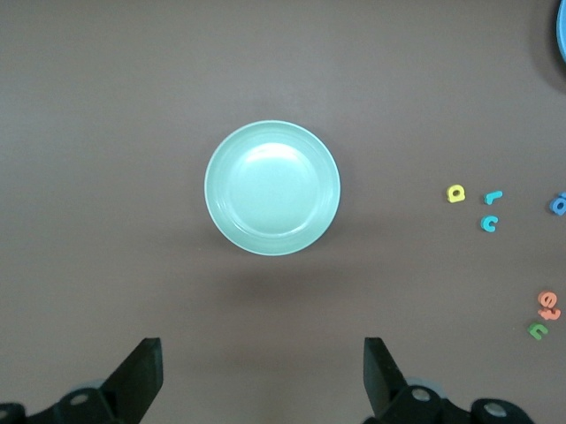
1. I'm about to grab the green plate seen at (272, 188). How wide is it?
19.9 centimeters
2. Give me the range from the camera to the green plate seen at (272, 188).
52.0 centimeters
